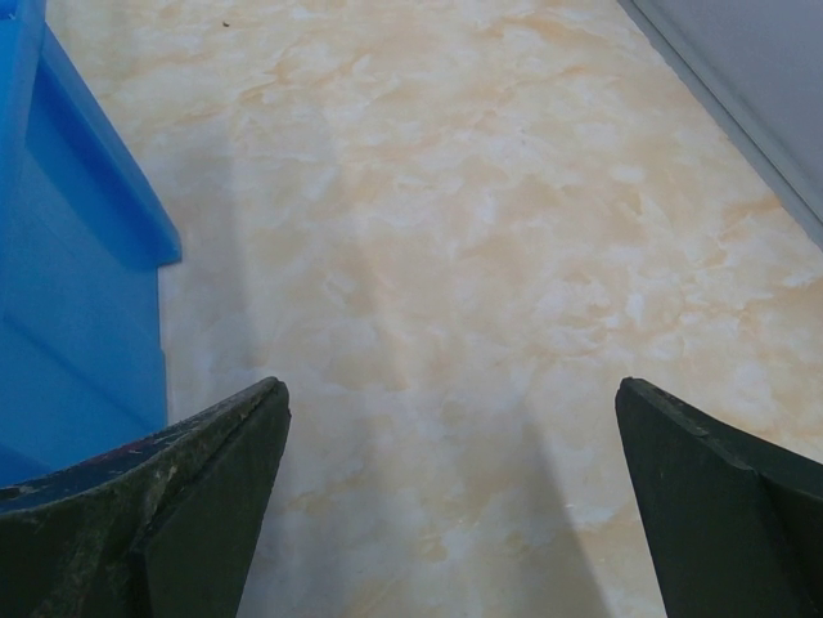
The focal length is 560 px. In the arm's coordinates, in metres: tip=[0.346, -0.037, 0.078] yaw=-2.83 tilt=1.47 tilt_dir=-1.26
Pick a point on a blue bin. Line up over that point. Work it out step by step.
Blue bin: pixel (52, 237)
Spot straight below the gripper: (458, 469)
Error right in the image ≈ -0.116 m
Error up in the image ≈ 0.041 m
Image right, in the arm's axes = (cos(yaw), sin(yaw)) = (cos(-2.83), sin(-2.83)) = (-0.952, -0.307)
Image up, in the arm's axes = (-sin(yaw), cos(yaw)) = (0.307, -0.952)
Move = error right * image right + error up * image up = -0.116 * (-0.952, -0.307) + 0.041 * (0.307, -0.952) = (0.123, -0.003) m
Goal = tip + move = (0.346, -0.037) + (0.123, -0.003) = (0.469, -0.040) m
Distance to move = sqrt(0.123^2 + (-0.003)^2) = 0.123 m
Lined up before moving (within 0.02 m)? 0.123 >= 0.02, so no
